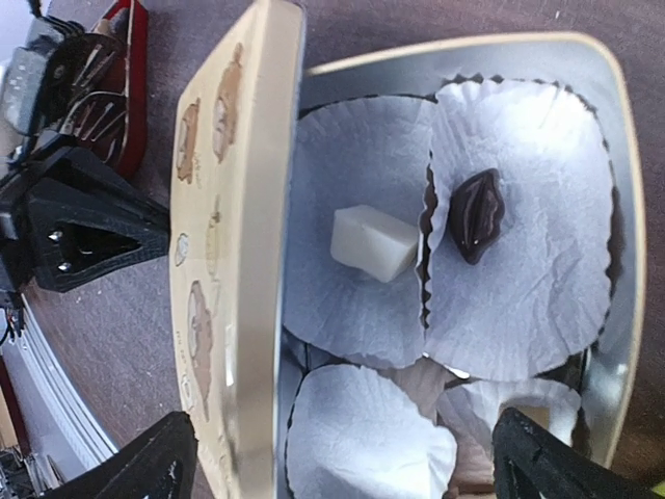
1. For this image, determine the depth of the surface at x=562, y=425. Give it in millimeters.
Depth: 103 millimeters.
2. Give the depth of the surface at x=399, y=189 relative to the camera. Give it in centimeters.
The camera is 13 centimeters from the surface at x=399, y=189.
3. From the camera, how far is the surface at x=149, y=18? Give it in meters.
Its depth is about 0.21 meters.
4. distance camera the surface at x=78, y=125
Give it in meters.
Somewhere near 0.19 meters.
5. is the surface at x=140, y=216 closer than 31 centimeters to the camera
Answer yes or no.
Yes.
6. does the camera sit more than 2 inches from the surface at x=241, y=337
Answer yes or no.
Yes.
